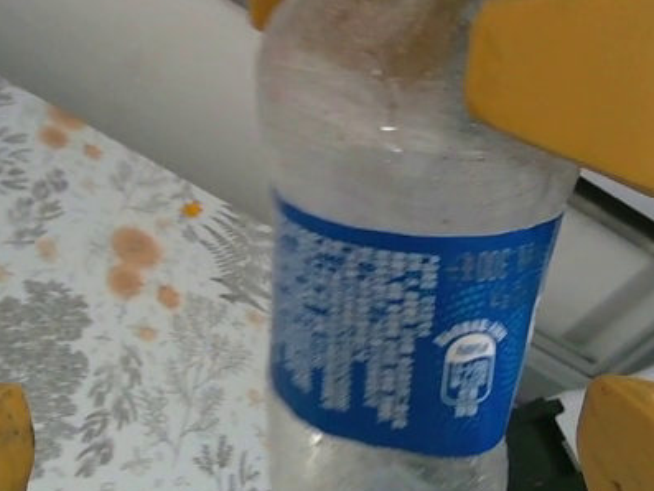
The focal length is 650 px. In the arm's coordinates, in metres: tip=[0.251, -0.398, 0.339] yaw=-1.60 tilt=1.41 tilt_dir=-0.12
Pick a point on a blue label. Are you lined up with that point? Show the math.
Blue label: pixel (407, 328)
Where the gripper would land if lowered straight down: below the picture
Gap right in the picture ~ 0.016 m
Gap up in the picture ~ 0.017 m
Picture right, in the arm's axes = (cos(yaw), sin(yaw)) = (cos(-1.60), sin(-1.60)) = (-0.029, -1.000)
Picture up, in the arm's axes = (-sin(yaw), cos(yaw)) = (1.000, -0.029)
Move = gap right * picture right + gap up * picture up = 0.016 * (-0.029, -1.000) + 0.017 * (1.000, -0.029) = (0.017, -0.016) m
New position = tip + move = (0.251, -0.398) + (0.017, -0.016) = (0.268, -0.414) m
Length of the move = sqrt(0.017**2 + (-0.016)**2) = 0.023 m
Lined up (within 0.02 m)? 0.023 >= 0.02, so no
